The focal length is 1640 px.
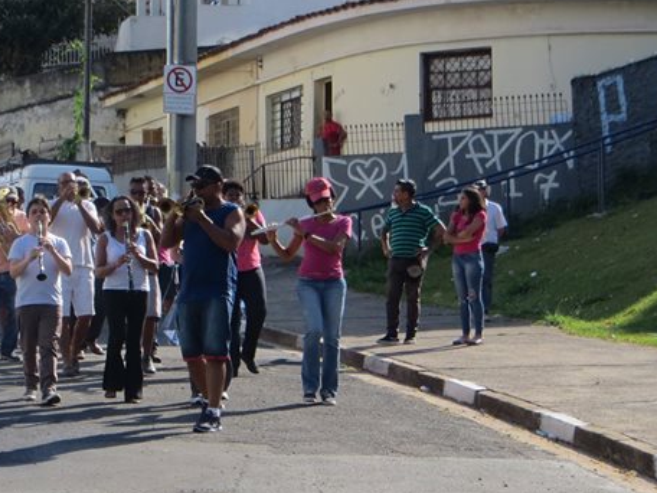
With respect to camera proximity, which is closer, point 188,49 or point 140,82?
point 188,49

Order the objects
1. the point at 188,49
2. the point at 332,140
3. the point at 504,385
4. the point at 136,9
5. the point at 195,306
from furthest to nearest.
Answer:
the point at 136,9 > the point at 332,140 > the point at 188,49 > the point at 504,385 > the point at 195,306

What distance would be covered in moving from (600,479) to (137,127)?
31.7 metres

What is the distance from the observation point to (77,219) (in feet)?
45.6

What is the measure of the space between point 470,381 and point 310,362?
1.85 metres

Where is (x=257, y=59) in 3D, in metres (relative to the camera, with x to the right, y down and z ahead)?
(-1.45, -3.81, 33.52)

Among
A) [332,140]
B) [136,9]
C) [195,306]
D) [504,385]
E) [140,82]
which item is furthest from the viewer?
[136,9]

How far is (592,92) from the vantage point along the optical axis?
1027 inches

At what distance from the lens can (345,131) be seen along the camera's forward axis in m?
29.3

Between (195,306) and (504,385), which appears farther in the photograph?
(504,385)

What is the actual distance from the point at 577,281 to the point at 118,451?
10.8 m

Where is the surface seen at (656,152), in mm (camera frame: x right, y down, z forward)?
(4916, -1422, 25252)

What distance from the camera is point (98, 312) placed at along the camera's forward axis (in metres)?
16.1

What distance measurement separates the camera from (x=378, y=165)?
27295mm

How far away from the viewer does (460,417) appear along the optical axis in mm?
12597

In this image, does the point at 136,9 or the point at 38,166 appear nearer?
the point at 38,166

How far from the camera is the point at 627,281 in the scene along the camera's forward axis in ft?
64.0

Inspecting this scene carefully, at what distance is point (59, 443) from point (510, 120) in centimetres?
1794

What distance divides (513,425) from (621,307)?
641 cm

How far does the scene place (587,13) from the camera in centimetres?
2768

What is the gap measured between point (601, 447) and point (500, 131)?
15783 mm

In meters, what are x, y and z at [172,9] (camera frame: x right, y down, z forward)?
(-2.19, -3.33, 22.94)

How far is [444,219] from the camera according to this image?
2592 centimetres
